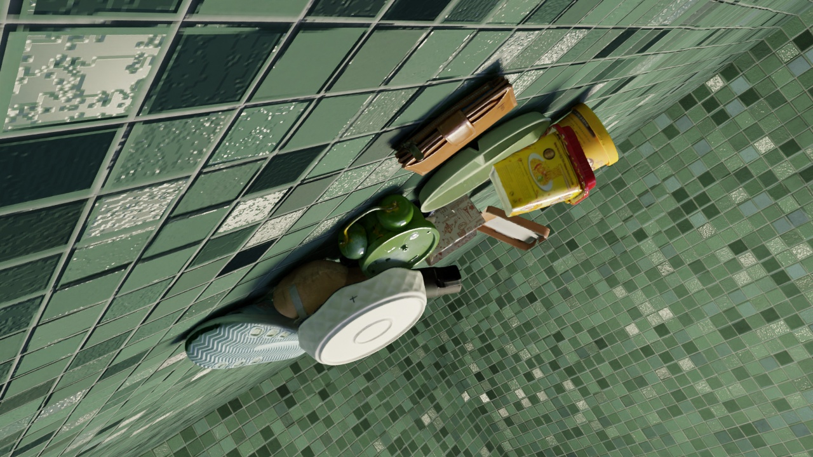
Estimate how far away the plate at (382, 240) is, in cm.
94.2
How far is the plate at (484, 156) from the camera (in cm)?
86.4
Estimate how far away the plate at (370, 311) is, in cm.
84.5
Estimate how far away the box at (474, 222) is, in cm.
119.8
